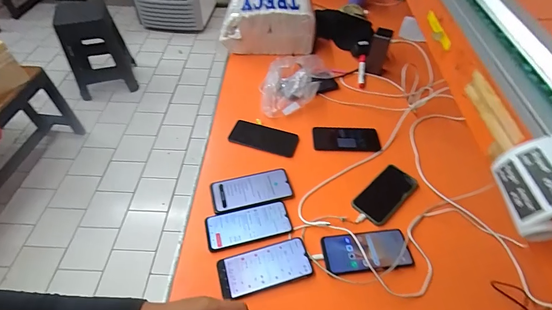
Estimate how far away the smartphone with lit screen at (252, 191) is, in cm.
67.3
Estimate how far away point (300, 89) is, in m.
0.818
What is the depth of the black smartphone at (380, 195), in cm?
68.4
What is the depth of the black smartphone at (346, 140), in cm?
78.8
